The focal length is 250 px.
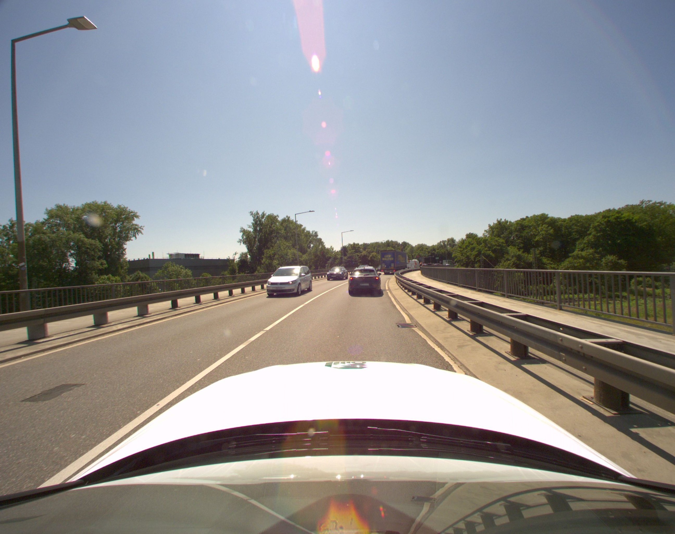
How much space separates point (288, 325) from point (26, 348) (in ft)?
16.5

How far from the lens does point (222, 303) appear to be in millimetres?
11100

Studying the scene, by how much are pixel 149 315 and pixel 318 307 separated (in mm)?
5457

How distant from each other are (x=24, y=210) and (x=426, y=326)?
12.1m

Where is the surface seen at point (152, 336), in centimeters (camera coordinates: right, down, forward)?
(-437, 162, 581)

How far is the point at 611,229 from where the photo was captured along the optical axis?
68132 millimetres

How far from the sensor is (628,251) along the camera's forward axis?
68942 mm

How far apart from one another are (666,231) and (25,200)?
402ft

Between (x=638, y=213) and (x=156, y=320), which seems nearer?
(x=156, y=320)

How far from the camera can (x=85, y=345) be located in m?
5.28

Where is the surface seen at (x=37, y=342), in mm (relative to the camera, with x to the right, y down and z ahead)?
(-6287, 1568, 5208)

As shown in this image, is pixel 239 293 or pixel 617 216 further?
pixel 617 216

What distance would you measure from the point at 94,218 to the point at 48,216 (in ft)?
32.3

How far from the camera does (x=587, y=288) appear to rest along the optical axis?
5.60m

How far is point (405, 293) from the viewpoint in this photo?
12405mm

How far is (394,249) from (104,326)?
3822 centimetres

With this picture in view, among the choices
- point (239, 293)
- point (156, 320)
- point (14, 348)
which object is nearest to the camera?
point (14, 348)

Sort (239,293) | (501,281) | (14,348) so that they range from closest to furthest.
(14,348) → (501,281) → (239,293)

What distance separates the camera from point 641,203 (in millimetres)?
75219

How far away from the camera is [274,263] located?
7754 cm

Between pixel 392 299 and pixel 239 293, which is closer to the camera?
pixel 392 299

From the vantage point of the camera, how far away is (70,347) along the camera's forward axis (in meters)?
5.14

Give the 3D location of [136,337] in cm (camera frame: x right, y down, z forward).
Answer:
(-474, 164, 583)
